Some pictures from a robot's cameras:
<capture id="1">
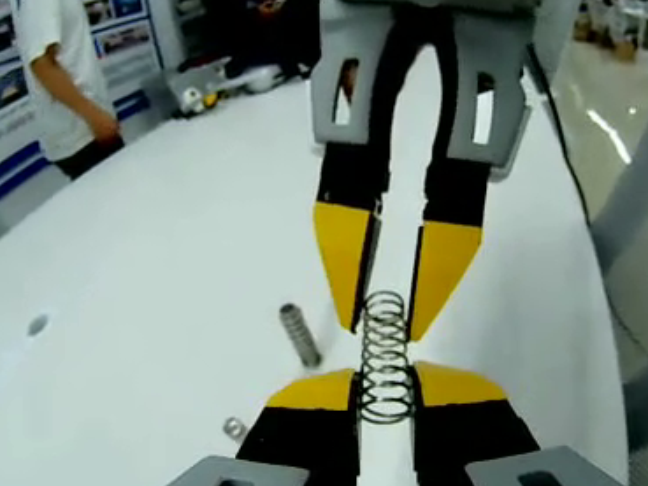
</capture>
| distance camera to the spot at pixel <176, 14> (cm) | 230.2 |
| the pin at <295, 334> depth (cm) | 24.6 |
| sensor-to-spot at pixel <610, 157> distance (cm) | 166.6 |
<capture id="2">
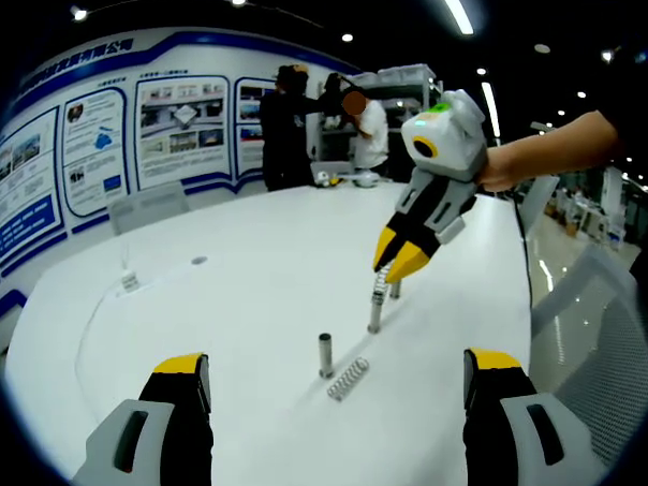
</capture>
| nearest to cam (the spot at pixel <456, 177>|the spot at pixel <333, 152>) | spot at pixel <456, 177> |
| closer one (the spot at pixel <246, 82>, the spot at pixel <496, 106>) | spot at pixel <246, 82> |
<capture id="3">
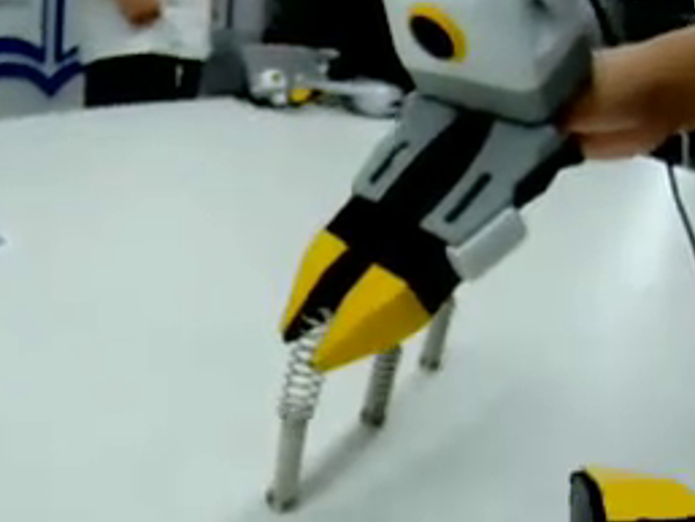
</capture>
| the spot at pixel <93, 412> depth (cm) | 29.8 |
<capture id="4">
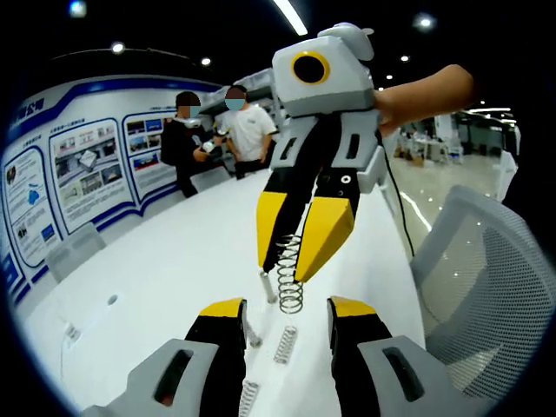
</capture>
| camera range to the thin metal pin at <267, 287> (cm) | 25.1 |
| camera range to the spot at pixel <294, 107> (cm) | 13.8 |
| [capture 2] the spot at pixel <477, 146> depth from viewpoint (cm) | 16.1 |
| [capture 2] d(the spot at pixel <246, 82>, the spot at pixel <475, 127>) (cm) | 249.0 |
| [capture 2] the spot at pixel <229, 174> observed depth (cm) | 208.6 |
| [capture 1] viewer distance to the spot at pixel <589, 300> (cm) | 23.9 |
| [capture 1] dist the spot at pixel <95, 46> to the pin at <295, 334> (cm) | 246.2 |
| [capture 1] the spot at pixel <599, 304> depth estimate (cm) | 23.2 |
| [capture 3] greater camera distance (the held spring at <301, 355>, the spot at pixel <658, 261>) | spot at pixel <658, 261> |
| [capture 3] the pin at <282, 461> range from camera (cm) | 25.2 |
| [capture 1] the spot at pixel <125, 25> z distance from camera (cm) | 194.1 |
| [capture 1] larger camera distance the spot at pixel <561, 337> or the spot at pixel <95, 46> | spot at pixel <95, 46> |
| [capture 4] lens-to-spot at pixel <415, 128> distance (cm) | 421.5 |
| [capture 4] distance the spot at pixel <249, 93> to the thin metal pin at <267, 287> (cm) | 257.9 |
